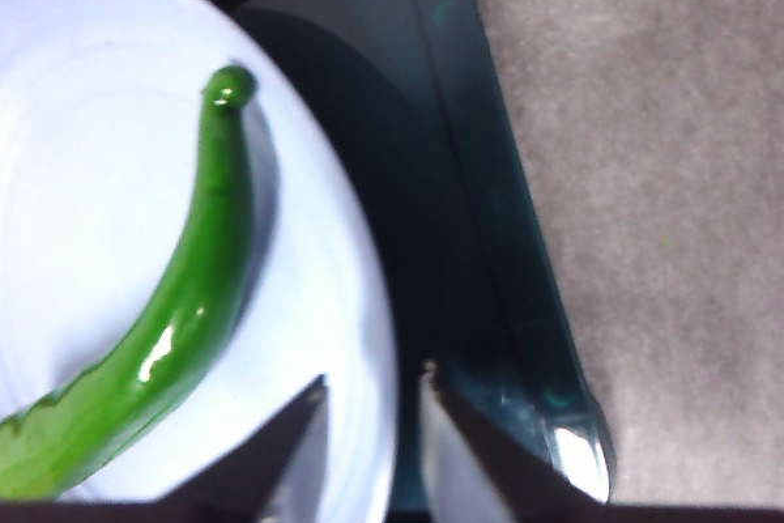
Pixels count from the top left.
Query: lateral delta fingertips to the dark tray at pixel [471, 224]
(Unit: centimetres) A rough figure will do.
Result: right by 2
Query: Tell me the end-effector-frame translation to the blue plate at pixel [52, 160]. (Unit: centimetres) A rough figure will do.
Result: left by 10; up by 4; forward by 7
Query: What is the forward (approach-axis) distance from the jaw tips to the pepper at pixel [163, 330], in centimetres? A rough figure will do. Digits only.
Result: 2
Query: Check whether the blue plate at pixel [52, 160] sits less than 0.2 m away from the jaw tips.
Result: yes
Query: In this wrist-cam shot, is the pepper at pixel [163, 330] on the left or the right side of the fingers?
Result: left
